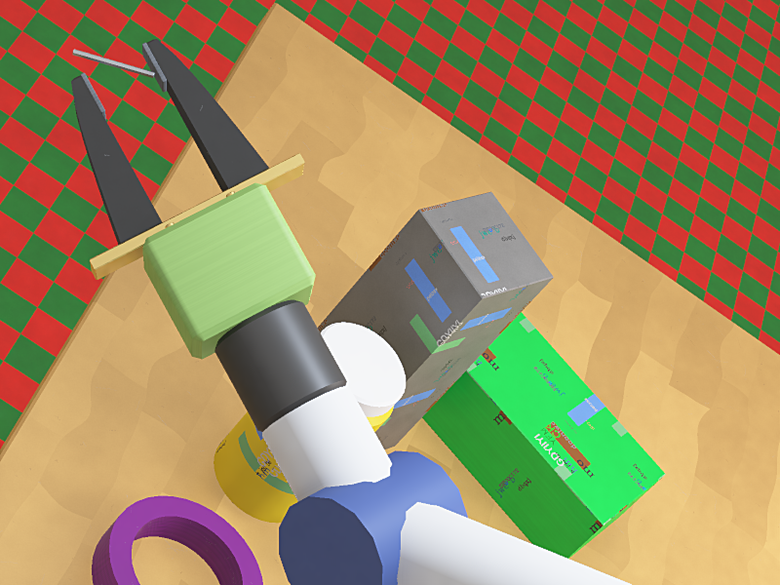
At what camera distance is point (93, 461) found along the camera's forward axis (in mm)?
1445

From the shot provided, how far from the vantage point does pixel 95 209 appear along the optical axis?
8.463 ft

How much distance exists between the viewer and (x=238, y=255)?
3.717ft

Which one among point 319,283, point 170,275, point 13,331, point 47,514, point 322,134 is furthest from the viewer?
point 13,331

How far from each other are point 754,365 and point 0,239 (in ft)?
3.034

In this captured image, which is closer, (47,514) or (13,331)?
(47,514)

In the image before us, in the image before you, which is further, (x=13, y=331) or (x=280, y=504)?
(x=13, y=331)

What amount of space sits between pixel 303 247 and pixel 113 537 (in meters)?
0.363

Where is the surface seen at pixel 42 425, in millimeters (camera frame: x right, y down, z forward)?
(-217, 83, 1441)

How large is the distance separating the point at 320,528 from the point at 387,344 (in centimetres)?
35.3

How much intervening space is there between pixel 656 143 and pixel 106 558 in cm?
202.4

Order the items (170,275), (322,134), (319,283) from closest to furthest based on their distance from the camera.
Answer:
1. (170,275)
2. (319,283)
3. (322,134)

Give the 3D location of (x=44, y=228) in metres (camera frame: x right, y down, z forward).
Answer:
(-0.376, -0.070, 2.517)

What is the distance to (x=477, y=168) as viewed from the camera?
185.8cm

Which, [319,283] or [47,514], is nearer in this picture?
[47,514]

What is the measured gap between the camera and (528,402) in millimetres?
1614

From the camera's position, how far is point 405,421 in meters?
1.564

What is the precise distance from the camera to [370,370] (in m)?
1.425

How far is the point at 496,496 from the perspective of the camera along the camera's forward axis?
1.621 m

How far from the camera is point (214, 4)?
2931mm

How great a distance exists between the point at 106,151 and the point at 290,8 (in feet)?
6.179

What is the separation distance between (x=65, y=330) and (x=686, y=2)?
4.864 feet

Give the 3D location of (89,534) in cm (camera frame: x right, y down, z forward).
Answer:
(-18.3, 14.8, 140.7)
